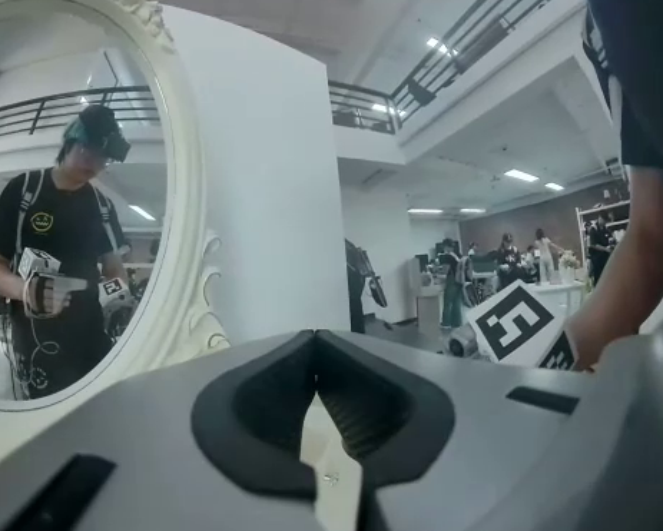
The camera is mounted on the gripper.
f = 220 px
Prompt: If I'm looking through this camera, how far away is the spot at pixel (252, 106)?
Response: ~60.5 centimeters

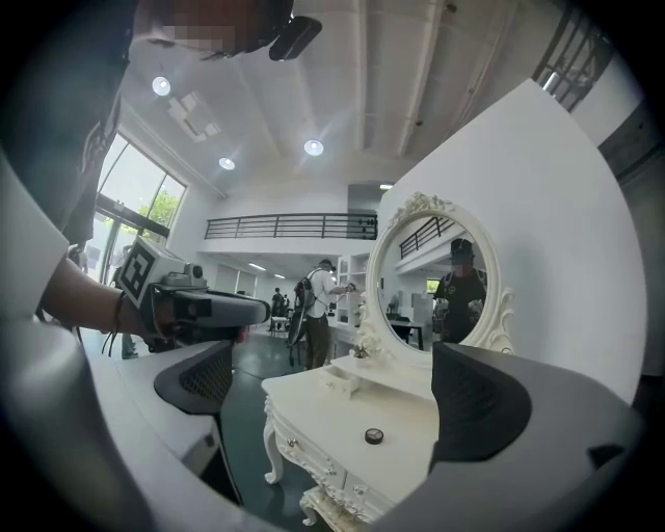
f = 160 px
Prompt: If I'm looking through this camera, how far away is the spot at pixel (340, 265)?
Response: ~291.9 centimeters

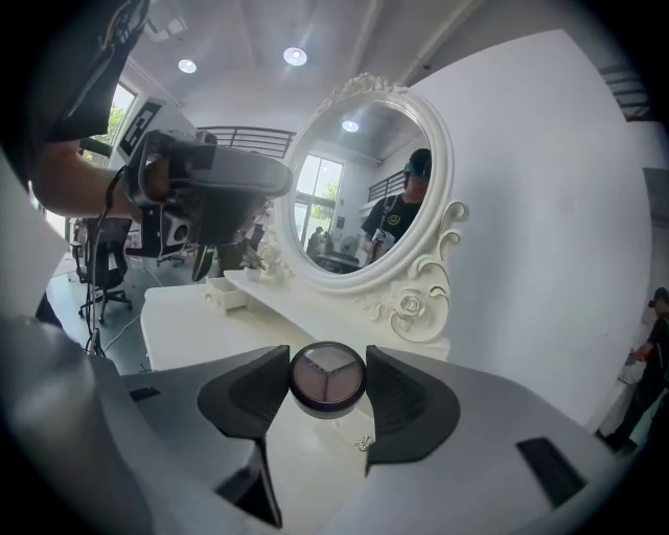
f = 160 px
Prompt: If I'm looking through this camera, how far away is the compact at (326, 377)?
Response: ~8.3 centimeters

